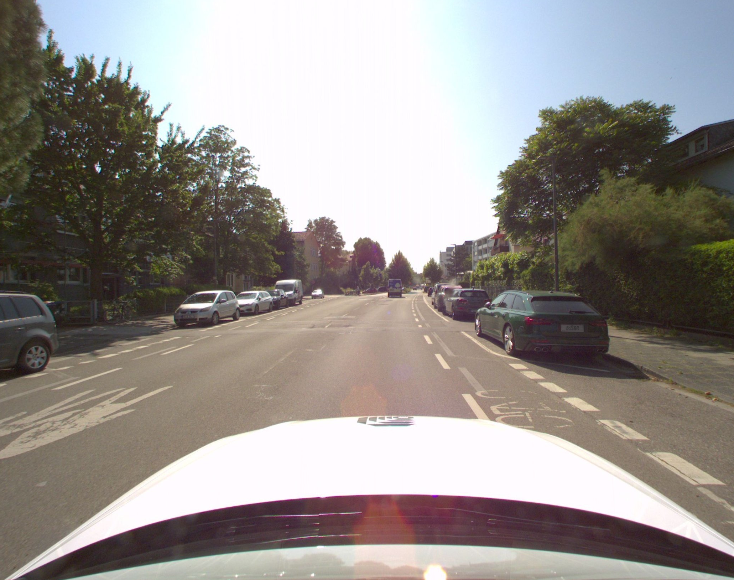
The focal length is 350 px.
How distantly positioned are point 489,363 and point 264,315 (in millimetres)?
15422

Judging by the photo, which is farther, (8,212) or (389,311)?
(389,311)

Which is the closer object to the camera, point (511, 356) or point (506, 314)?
point (511, 356)

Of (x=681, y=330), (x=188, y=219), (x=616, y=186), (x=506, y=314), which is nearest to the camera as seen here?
(x=506, y=314)

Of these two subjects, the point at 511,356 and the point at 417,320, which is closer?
the point at 511,356

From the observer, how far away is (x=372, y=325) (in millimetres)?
12980

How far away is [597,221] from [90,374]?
12872mm

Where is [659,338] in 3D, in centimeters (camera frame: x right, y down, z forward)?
(728, 120, 831)

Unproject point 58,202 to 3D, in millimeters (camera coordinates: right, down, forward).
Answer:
(-13697, -3831, 15883)

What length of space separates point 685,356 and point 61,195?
22305mm

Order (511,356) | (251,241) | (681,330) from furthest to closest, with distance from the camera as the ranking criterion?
(251,241)
(681,330)
(511,356)

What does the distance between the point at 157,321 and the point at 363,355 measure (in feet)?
44.0

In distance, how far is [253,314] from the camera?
20754mm

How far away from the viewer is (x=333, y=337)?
33.3ft

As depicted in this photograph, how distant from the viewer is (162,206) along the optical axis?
656 inches

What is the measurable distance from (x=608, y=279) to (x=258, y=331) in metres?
12.3

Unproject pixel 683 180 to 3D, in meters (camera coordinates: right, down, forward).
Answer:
(13.42, -4.55, 14.02)

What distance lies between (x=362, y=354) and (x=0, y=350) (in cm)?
669

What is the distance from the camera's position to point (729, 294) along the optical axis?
733 cm

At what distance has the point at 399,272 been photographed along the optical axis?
3108 inches

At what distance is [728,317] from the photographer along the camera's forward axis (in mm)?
7446

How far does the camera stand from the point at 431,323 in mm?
13528

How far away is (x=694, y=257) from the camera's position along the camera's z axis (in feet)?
26.9
